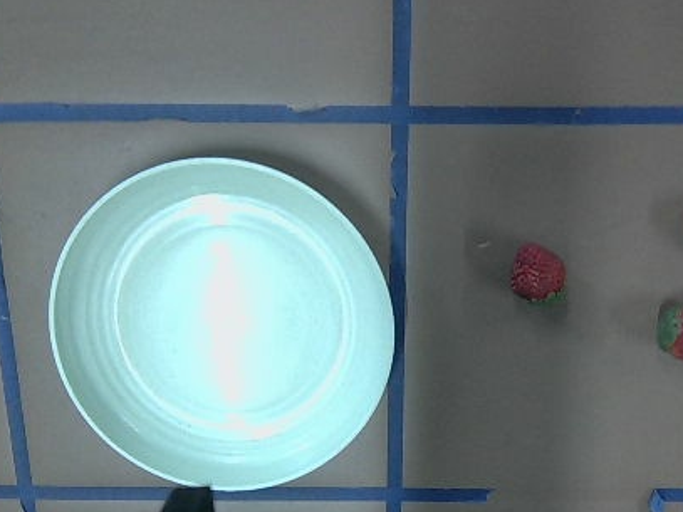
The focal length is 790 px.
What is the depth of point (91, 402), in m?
0.464
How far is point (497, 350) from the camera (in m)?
0.478
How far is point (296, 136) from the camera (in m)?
0.442
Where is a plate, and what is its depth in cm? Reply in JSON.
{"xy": [222, 321], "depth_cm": 46.6}
